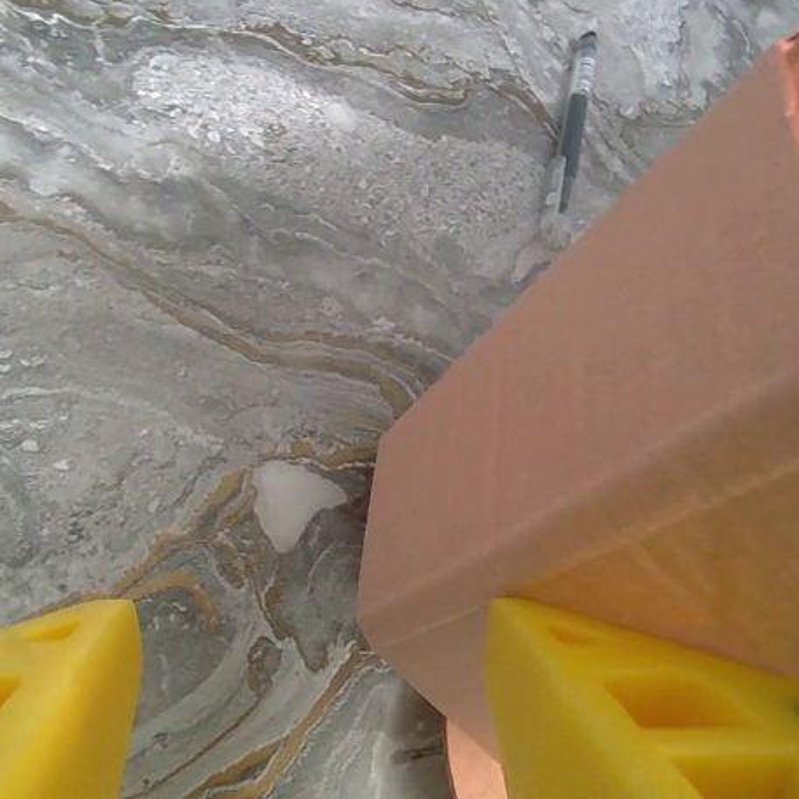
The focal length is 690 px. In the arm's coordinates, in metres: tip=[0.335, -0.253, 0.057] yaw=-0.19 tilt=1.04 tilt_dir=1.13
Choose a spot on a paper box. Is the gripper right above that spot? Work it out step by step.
Paper box: at (644, 397)
Spot straight below the gripper: (223, 678)
Offset right in the image ≈ 0.019 m
Offset up in the image ≈ 0.018 m
Image right, in the arm's axes = (cos(yaw), sin(yaw)) = (cos(-0.19), sin(-0.19)) = (0.982, -0.189)
Image up, in the arm's axes = (-sin(yaw), cos(yaw)) = (0.189, 0.982)
Move = offset right × image right + offset up × image up = 0.019 × (0.982, -0.189) + 0.018 × (0.189, 0.982) = (0.022, 0.014) m
Target = tip + move = (0.335, -0.253) + (0.022, 0.014) = (0.357, -0.239) m
Length of the move = √(0.022² + 0.014²) = 0.026 m
Lined up (within 0.02 m)? 0.026 ≥ 0.02, so no
